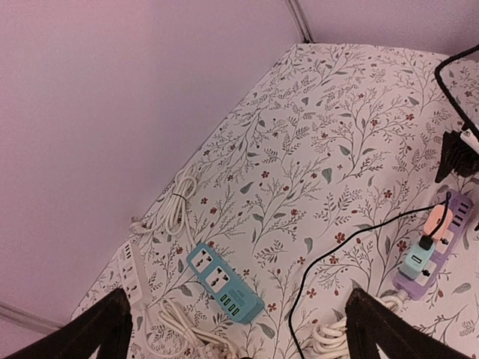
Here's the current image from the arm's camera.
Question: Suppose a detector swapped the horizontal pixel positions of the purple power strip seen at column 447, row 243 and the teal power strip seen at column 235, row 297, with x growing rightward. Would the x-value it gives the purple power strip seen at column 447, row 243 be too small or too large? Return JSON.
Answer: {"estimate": "too small"}

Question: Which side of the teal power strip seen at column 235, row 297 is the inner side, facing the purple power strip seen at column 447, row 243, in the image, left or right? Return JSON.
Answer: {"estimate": "right"}

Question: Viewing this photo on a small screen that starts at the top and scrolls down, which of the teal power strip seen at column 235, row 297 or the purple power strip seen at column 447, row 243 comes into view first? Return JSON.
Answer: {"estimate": "the purple power strip"}

